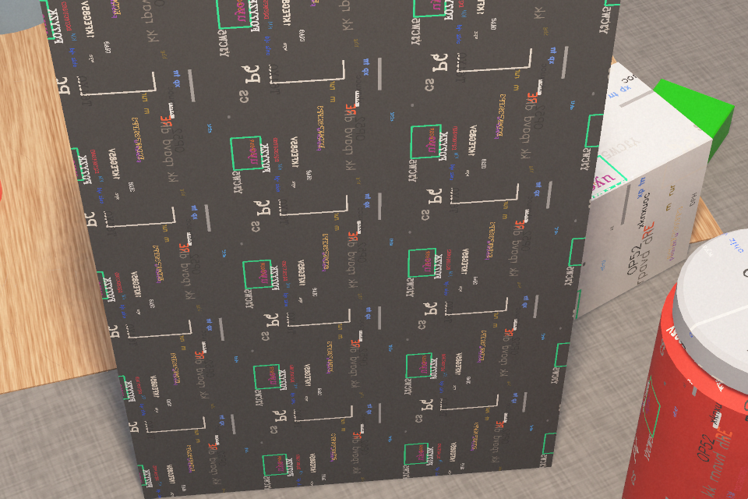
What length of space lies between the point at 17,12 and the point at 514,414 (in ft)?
1.358

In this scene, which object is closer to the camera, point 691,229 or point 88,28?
point 88,28

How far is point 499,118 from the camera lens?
500 millimetres

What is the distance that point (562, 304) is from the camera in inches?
22.61

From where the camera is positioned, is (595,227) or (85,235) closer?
(595,227)

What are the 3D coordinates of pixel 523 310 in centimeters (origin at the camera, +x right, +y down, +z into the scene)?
(5.9, 2.4, 57.5)

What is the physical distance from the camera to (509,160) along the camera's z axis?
514mm

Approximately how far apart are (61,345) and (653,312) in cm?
28.9

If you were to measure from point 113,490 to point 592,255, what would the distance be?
9.63 inches

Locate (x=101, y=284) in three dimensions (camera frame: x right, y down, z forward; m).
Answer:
(-0.101, 0.013, 0.542)

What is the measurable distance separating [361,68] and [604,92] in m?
0.084

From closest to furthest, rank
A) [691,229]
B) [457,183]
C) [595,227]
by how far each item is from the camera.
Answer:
[457,183] → [595,227] → [691,229]

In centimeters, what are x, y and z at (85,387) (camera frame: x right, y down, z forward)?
(-13.6, 6.5, 68.9)

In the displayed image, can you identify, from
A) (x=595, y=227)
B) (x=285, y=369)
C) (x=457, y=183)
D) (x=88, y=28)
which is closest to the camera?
(x=88, y=28)

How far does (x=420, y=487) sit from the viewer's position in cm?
65.0

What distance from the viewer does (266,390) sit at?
0.597 meters

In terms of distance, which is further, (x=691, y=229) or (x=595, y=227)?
(x=691, y=229)

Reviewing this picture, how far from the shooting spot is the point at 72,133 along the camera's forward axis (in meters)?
0.487

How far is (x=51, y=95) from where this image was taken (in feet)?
2.726

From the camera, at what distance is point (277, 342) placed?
0.575 metres

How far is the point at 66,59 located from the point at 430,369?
210mm

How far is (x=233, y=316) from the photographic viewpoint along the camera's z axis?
22.10 inches

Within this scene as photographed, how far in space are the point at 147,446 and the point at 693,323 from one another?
0.238 meters
